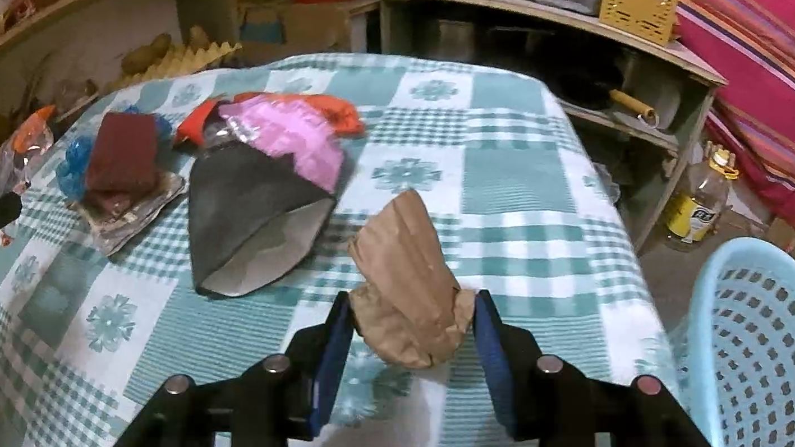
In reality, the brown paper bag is 0.033 meters wide.
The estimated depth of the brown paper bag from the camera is 0.102 meters.
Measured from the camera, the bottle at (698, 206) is 0.740 meters away.
